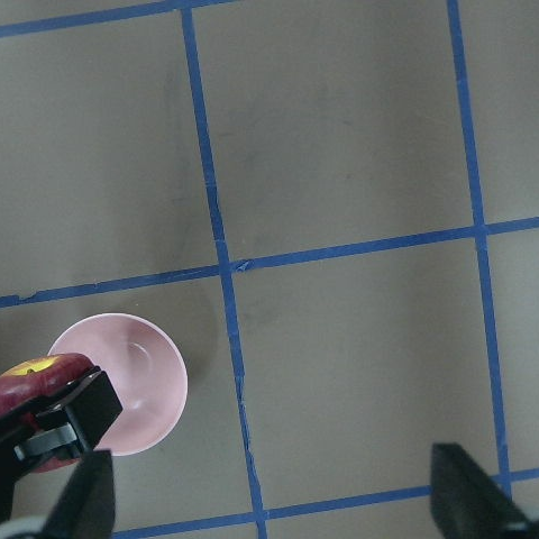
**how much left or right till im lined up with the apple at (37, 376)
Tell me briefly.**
My estimate is 13.3 cm to the left.

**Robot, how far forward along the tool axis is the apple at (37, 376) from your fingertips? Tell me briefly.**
Roughly 16.1 cm ahead of the tips.

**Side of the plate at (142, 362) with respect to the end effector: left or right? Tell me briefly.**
Left.

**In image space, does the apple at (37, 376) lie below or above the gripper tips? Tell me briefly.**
In the picture, the apple at (37, 376) is above the gripper tips.

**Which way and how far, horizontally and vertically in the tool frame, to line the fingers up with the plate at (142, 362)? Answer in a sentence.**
The gripper should go 9.5 cm to the left and 5.8 cm down.

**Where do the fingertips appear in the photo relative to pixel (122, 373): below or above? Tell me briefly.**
In the photo, the fingertips are below pixel (122, 373).

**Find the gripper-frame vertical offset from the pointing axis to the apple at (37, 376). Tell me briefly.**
It's 2.5 cm down.

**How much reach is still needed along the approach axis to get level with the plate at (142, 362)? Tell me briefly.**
It's 31.2 cm.

